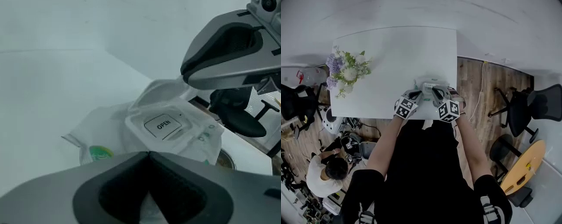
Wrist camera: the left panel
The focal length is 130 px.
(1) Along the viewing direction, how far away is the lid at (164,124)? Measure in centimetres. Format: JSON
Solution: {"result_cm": 15.3}
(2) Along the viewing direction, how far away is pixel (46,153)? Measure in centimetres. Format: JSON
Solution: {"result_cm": 13.7}
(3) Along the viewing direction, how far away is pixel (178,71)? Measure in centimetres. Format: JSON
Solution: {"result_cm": 116.9}
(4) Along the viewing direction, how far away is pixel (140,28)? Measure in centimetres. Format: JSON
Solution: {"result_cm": 55.0}
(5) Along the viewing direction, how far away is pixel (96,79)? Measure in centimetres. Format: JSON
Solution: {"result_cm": 29.7}
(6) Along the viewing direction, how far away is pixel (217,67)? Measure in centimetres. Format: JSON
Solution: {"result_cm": 9.9}
